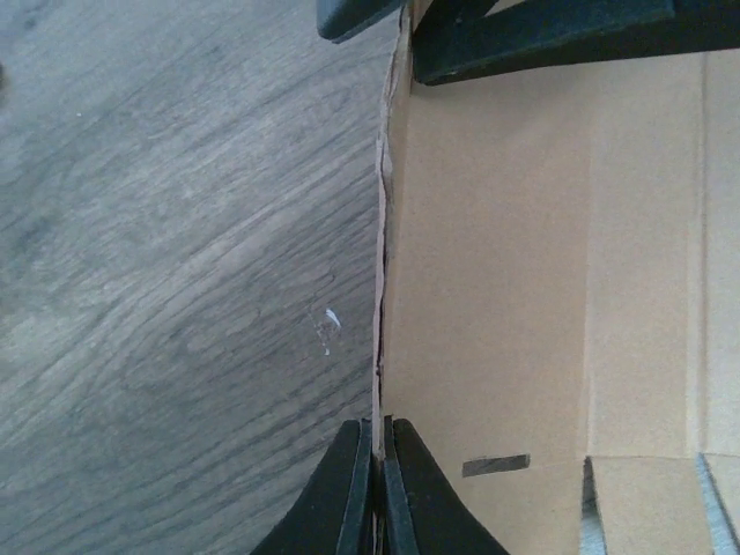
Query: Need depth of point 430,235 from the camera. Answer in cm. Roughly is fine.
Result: 12
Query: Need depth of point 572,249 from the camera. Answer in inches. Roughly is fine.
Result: 6
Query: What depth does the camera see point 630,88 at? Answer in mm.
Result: 159
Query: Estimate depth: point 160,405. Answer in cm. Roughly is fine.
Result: 24
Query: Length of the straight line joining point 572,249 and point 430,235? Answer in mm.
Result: 59
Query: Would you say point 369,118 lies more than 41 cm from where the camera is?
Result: nope
